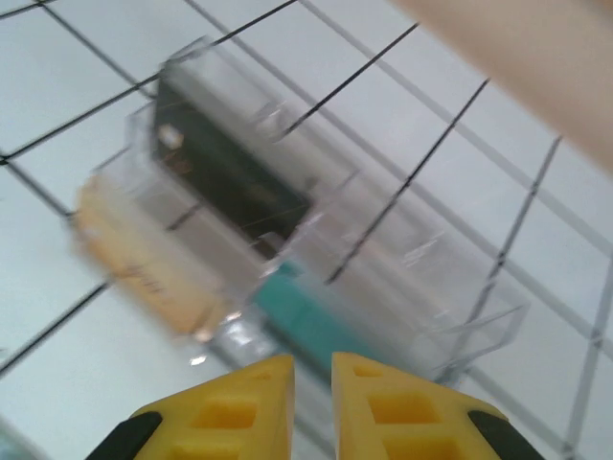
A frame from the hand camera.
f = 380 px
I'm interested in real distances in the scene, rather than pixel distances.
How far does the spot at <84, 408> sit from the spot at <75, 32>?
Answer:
26 cm
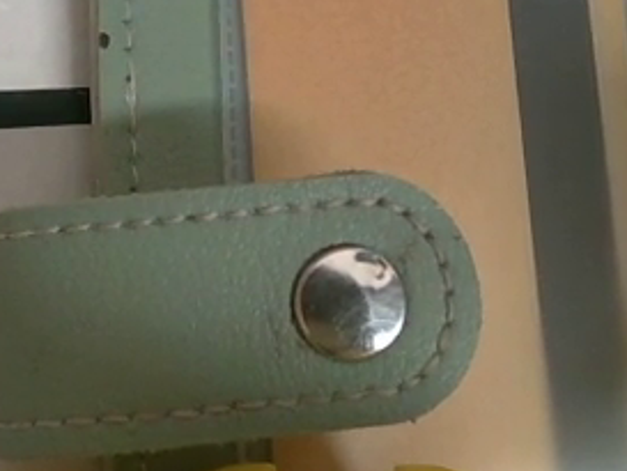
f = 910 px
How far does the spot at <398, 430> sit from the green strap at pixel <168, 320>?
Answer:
4 cm
